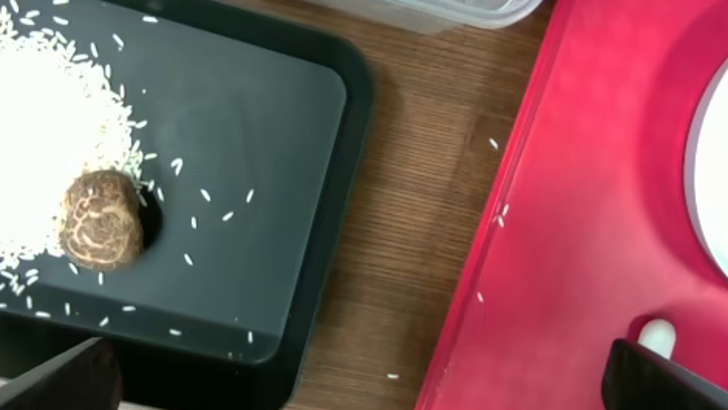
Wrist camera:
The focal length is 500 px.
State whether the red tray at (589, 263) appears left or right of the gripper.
right
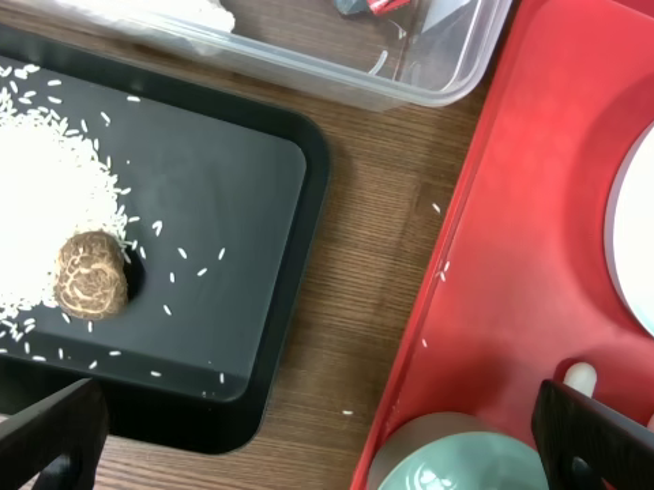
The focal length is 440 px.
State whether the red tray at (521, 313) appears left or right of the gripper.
right
